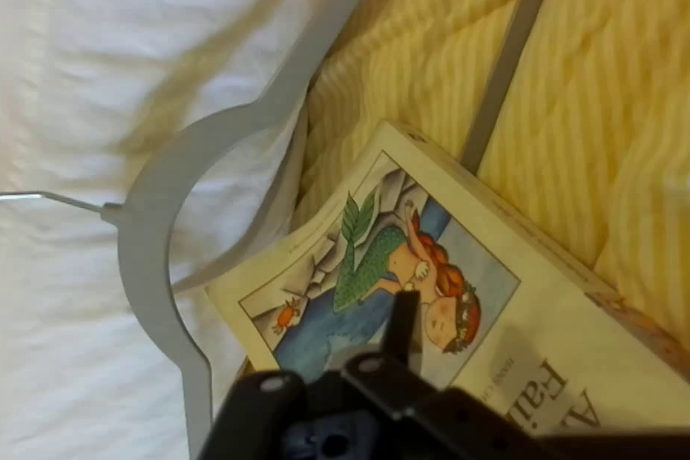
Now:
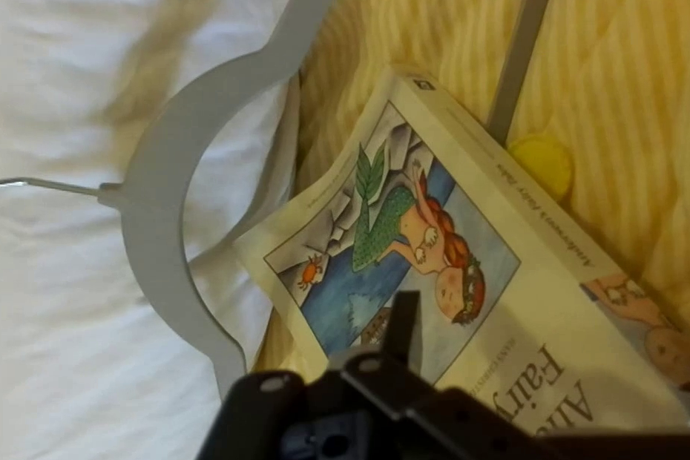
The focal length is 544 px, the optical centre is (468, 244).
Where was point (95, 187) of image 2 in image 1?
[100, 205]
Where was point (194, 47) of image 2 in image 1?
[203, 96]
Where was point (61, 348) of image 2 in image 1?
[55, 343]
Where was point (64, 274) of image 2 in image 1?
[66, 277]
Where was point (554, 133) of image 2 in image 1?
[506, 195]
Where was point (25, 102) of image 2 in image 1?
[55, 129]
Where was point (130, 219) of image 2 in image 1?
[125, 234]
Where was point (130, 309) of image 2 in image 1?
[118, 316]
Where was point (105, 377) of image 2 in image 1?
[90, 375]
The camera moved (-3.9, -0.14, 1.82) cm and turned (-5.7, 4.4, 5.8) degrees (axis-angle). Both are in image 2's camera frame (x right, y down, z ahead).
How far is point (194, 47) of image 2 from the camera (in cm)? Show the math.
Same point in image 1: (203, 96)
Lens distortion: small
Without the rotation = (203, 96) rotated by (5.7, -4.4, -5.8) degrees = (122, 60)
Disparity in x = 122 − 194 = -72 px
Pixels from centre = 122 − 468 = -346 px
Depth = (focal length × move right − pixels from centre × move ahead) / disparity = (544 × (-3.9) − (-346) × 1.82) / (-72) = (-2121.6 − (-629.72)) / (-72) = -1491.88 / (-72) = 20.7 cm
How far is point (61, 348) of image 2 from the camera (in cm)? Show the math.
Same point in image 1: (55, 343)
Lens distortion: small
Without the rotation = (55, 343) rotated by (5.7, -4.4, -5.8) degrees = (3, 337)
Disparity in x = 3 − 61 = -58 px
Pixels from centre = 3 − 468 = -465 px
Depth = (focal length × move right − pixels from centre × move ahead) / disparity = (544 × (-3.9) − (-465) × 1.82) / (-58) = (-2121.6 − (-846.3)) / (-58) = -1275.3 / (-58) = 22.0 cm
